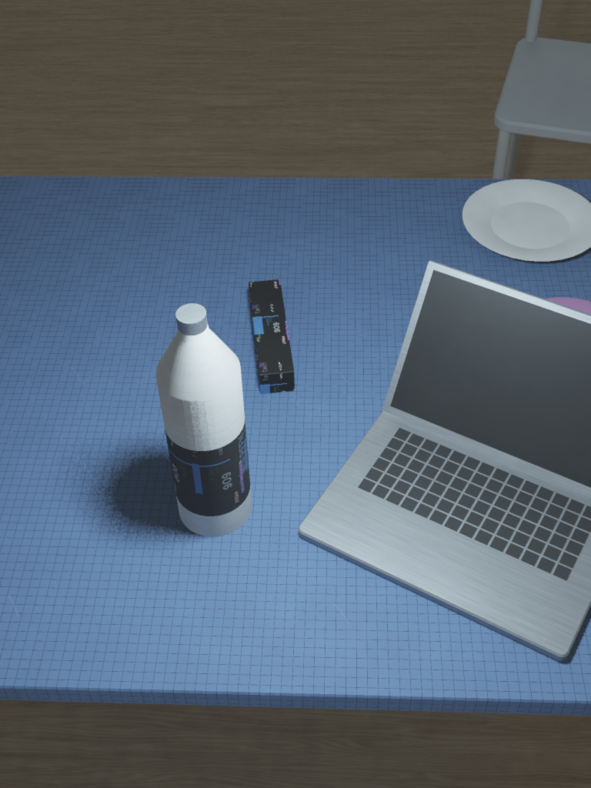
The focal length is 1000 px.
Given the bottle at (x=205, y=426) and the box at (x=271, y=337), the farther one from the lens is the box.
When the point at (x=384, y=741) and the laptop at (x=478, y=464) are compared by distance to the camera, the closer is the laptop at (x=478, y=464).
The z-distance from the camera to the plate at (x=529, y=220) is 1.58m.
